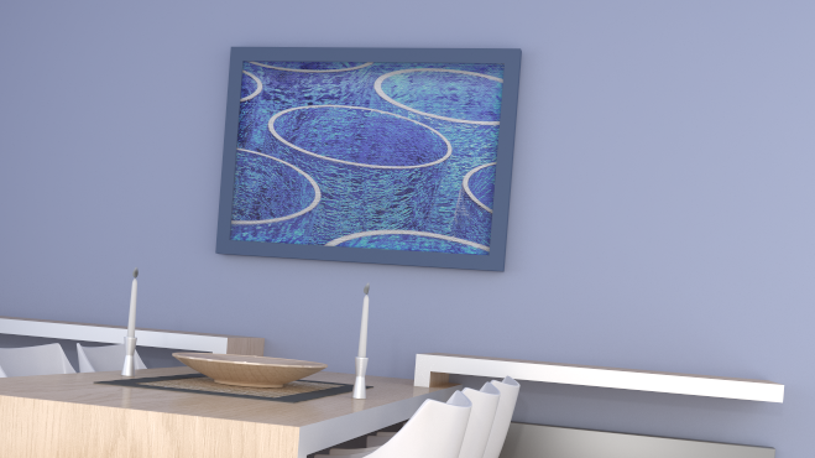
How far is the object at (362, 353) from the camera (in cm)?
328.6
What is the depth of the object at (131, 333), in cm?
349.6
